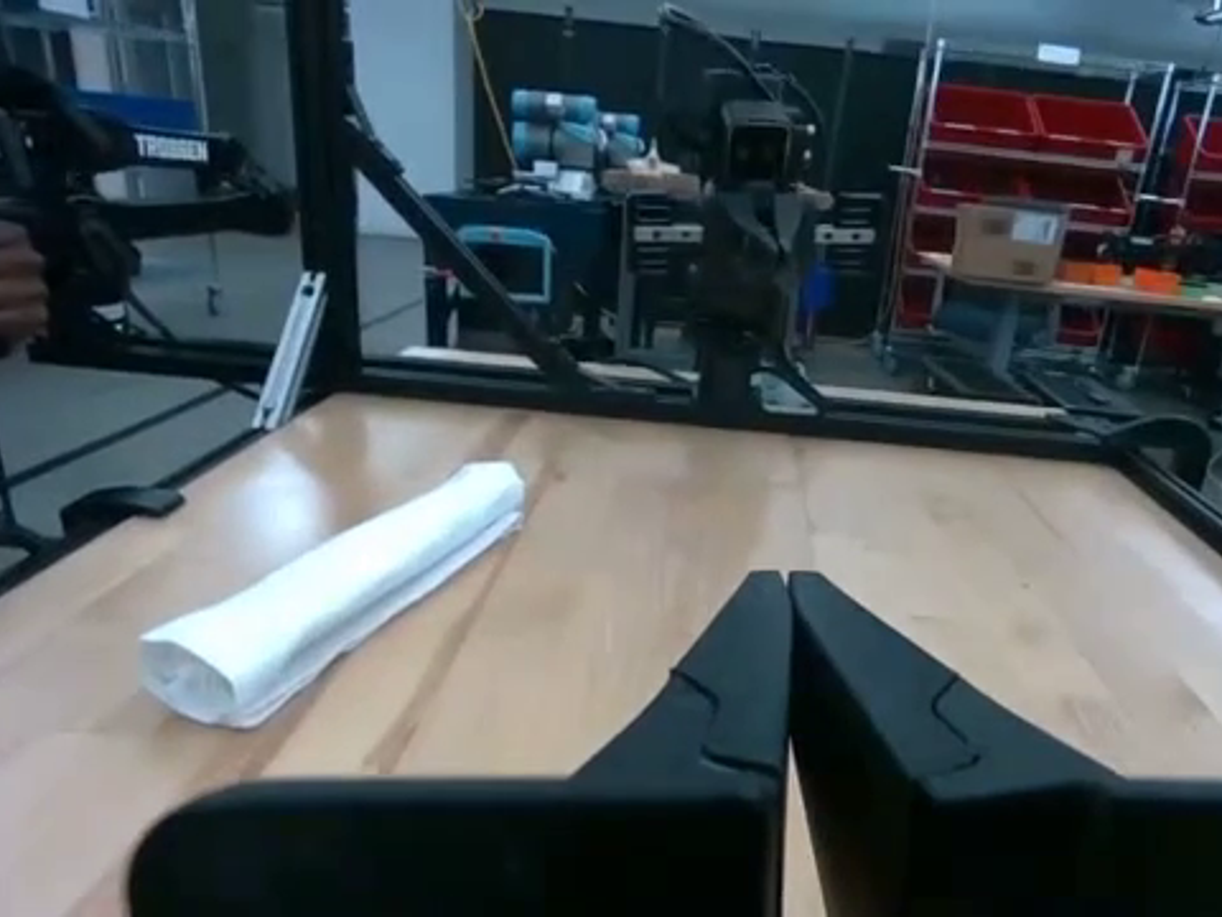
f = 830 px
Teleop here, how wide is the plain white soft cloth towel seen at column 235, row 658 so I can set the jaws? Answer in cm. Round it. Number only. 5
